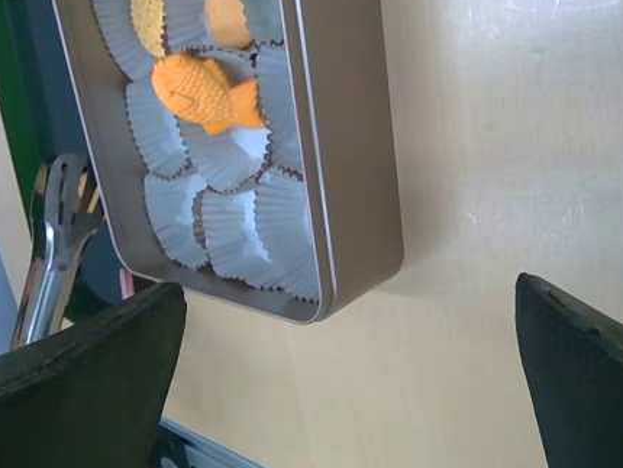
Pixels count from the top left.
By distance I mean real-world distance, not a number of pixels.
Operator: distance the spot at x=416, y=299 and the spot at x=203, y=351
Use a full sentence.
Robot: The spot at x=416, y=299 and the spot at x=203, y=351 are 22.6 cm apart.
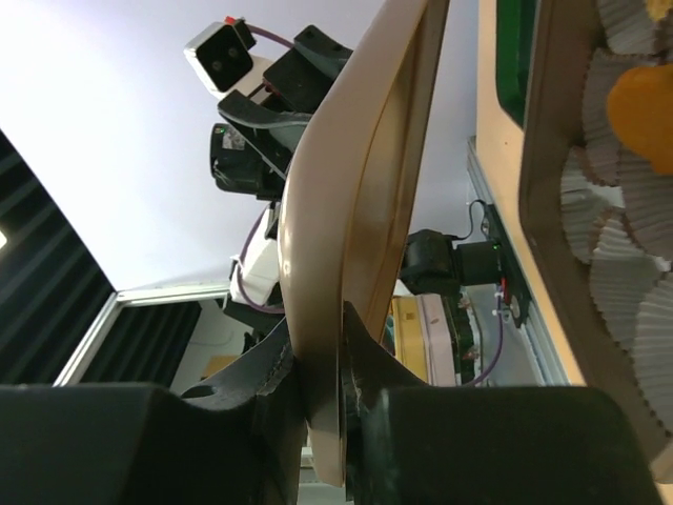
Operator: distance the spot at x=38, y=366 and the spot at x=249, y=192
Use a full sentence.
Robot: The spot at x=38, y=366 and the spot at x=249, y=192 are 173.0 cm apart.
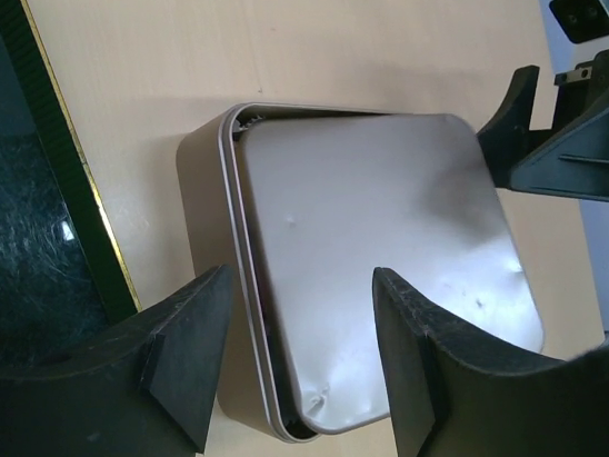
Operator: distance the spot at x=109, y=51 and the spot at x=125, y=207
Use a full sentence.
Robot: The spot at x=109, y=51 and the spot at x=125, y=207 are 8.7 cm apart.
